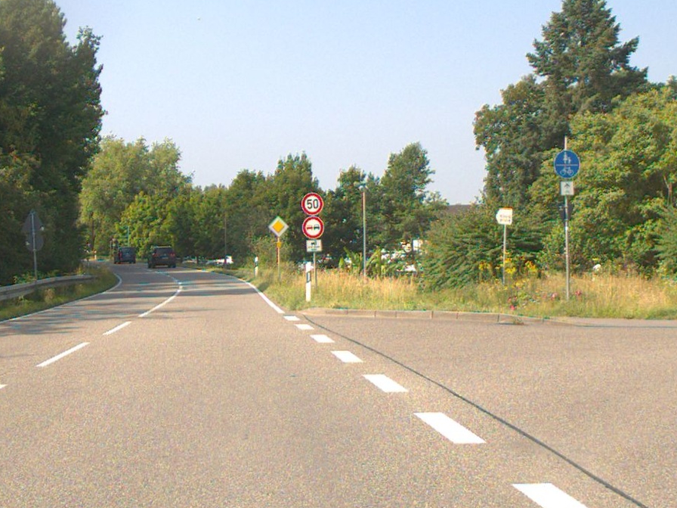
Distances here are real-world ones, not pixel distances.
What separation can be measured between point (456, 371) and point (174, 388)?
10.2 ft

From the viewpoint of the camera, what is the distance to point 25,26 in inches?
2644

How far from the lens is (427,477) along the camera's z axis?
762 cm

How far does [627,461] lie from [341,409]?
3.15 m

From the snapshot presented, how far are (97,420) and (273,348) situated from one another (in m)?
6.65

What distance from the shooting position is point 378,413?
1034 centimetres

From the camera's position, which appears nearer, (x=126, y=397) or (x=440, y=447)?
(x=440, y=447)

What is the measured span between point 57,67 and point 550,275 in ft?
139

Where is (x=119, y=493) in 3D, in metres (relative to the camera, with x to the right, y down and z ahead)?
(-1.30, 1.35, 7.19)

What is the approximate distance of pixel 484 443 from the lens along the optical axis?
878cm

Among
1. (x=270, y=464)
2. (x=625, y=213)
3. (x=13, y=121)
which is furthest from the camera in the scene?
(x=13, y=121)

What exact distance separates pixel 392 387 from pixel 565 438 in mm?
3338

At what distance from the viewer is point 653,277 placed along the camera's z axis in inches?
1232

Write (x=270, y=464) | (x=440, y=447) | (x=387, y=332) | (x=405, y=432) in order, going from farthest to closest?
(x=387, y=332), (x=405, y=432), (x=440, y=447), (x=270, y=464)

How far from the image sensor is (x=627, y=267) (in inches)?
1372

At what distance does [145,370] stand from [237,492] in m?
7.24

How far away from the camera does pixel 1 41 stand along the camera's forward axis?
225ft

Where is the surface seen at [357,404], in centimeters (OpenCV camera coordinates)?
(17, 127, 1084)

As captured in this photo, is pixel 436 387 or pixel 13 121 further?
pixel 13 121

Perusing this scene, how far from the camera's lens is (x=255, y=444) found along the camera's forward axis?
8895 millimetres

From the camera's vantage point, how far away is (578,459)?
8.23 metres

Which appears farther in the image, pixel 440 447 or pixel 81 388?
pixel 81 388

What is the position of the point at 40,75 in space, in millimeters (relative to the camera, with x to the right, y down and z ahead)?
(-16966, -9729, 68364)
